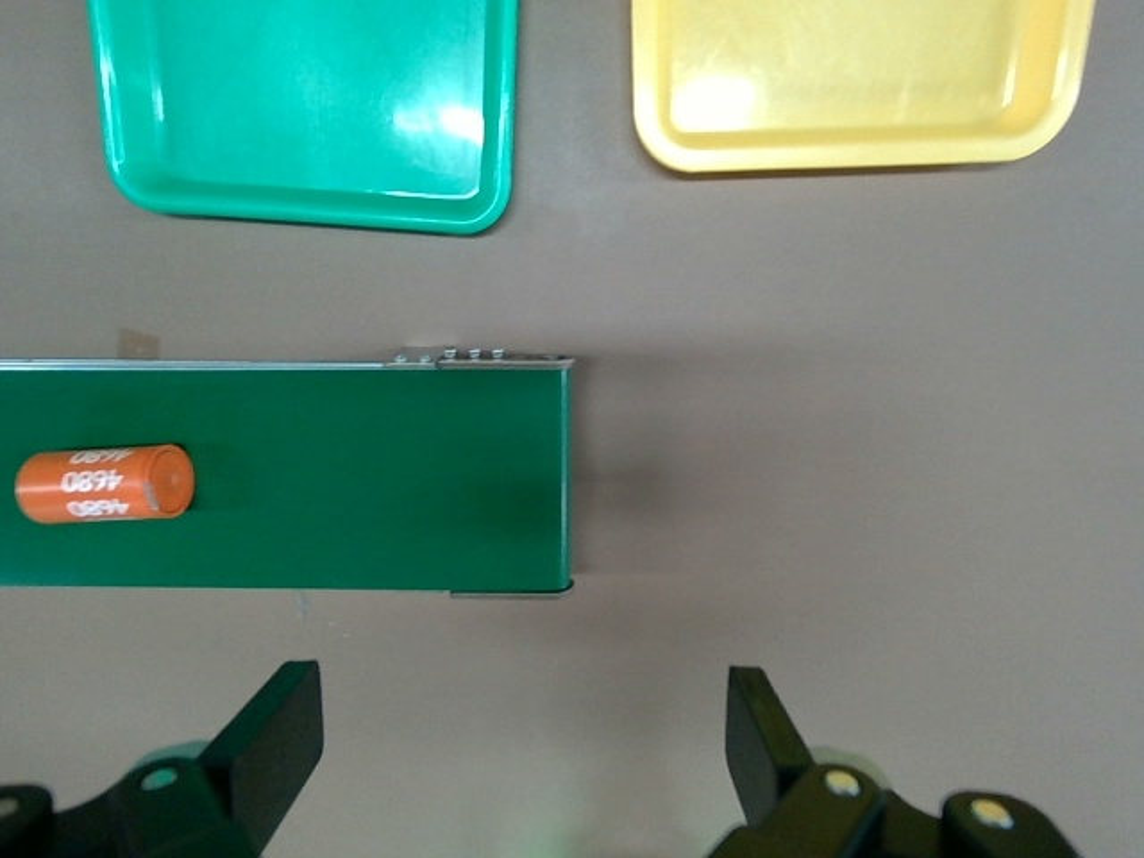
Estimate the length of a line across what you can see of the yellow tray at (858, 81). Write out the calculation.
Real size ≈ 26.5 cm
Edge pixels: (633, 86), (1080, 86)
Size in the image = 1080 − 633 = 447 px
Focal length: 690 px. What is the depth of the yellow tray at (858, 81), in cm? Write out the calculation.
Depth = focal length × real size ÷ size in the image = 690 × 26.5 ÷ 447 = 40.9 cm
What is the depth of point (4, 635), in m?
0.553
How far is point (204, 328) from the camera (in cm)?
48.3
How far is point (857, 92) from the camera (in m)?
0.434
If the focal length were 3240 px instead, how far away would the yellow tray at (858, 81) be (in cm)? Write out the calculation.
Depth = focal length × real size ÷ size in the image = 3240 × 26.5 ÷ 447 = 192.1 cm
